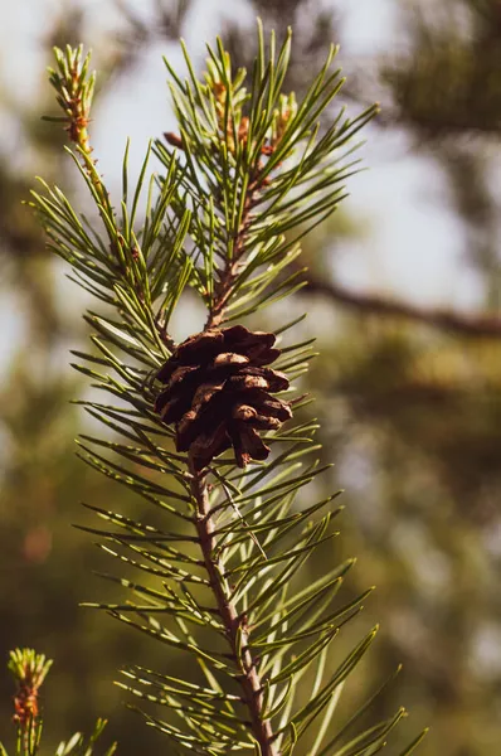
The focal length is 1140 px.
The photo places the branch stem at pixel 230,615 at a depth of 0.321 m.
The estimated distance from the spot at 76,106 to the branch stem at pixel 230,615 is 0.151 m.
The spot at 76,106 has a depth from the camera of 0.325 m.
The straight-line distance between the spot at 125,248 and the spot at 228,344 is 0.040 m.
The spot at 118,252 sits 0.319 m from the camera.
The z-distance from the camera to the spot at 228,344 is 0.324 m.
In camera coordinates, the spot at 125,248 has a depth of 0.319 m.
